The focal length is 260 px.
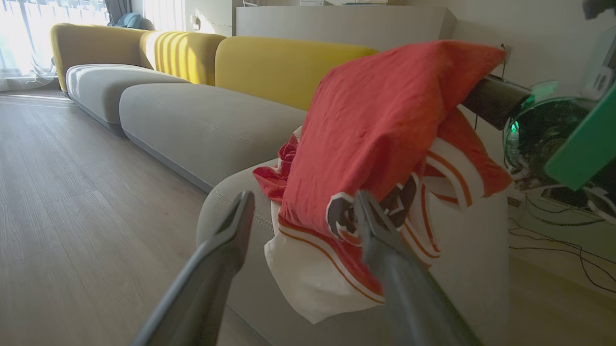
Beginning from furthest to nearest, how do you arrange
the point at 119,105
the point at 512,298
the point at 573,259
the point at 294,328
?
the point at 119,105 > the point at 573,259 > the point at 512,298 > the point at 294,328

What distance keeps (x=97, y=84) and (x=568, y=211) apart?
8.772 feet

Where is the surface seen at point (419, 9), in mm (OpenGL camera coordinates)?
(534, 785, -1180)

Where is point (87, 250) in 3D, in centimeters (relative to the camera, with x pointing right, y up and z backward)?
(-68.4, -24.2, -77.3)

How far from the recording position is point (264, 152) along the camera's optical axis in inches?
33.51

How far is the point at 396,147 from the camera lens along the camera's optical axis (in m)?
0.153

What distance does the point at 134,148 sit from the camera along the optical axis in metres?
1.503

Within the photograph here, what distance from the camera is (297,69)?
1359 millimetres

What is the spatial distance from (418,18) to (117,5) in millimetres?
3760

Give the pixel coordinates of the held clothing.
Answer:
(385, 124)

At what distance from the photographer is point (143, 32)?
8.046 ft

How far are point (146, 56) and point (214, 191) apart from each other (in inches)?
101.12

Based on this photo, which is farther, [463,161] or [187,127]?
[187,127]

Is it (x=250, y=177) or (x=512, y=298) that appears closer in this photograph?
(x=250, y=177)

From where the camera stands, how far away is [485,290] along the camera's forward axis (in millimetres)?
355

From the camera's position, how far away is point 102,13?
301.6cm

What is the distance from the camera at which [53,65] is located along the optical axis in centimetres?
279.1

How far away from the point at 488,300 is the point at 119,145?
185.8cm
